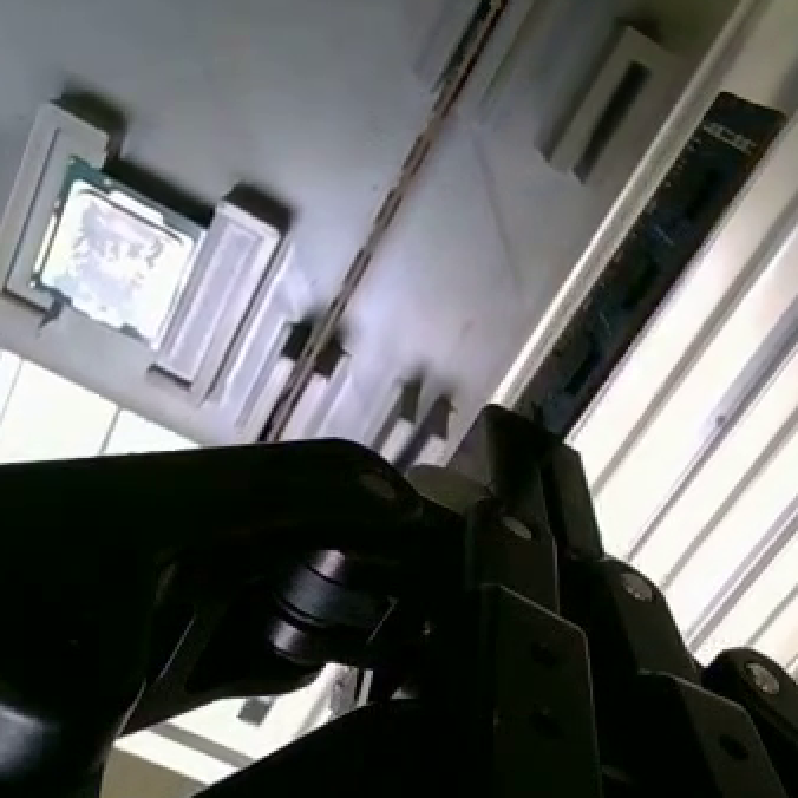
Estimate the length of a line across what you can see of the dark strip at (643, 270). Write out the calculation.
Actual size ≈ 5.8 cm
Edge pixels: (542, 423), (754, 105)
Size in pixels = sqrt((754 - 542)^2 + (423 - 105)^2) = 382 px
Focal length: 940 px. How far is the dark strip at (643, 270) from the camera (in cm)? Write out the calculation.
Distance = focal length * actual size / size in pixels = 940 * 5.8 / 382 = 14.3 cm
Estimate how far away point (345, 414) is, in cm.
27.5
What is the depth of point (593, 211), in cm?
24.9
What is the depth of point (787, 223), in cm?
25.6
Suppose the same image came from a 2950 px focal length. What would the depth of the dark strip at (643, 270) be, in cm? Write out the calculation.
Distance = focal length * actual size / size in pixels = 2950 * 5.8 / 382 = 44.8 cm
